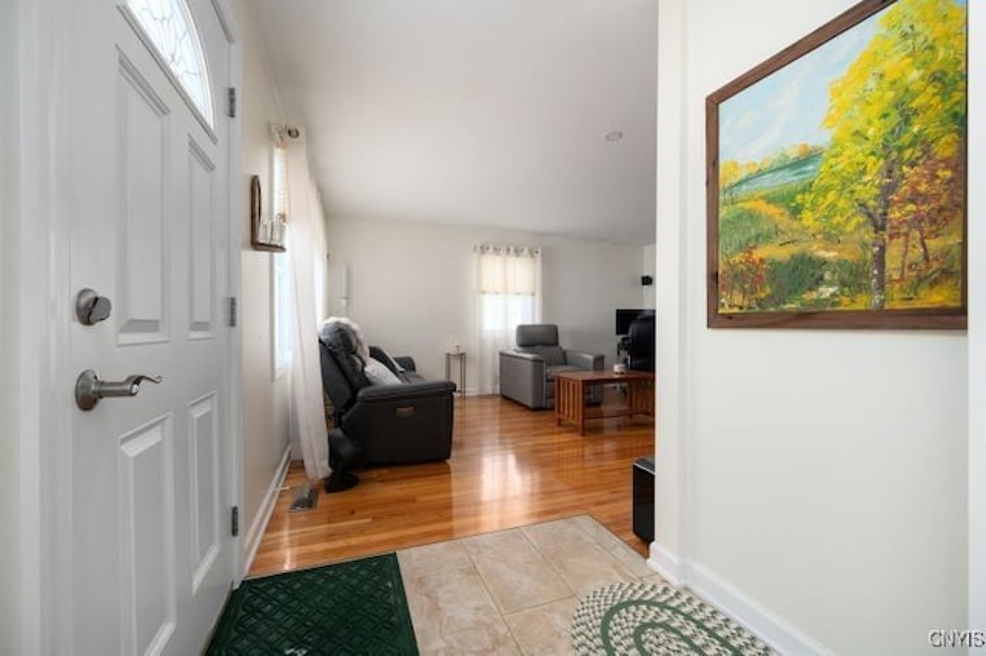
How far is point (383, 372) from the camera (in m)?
2.97
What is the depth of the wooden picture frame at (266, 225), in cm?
176.4
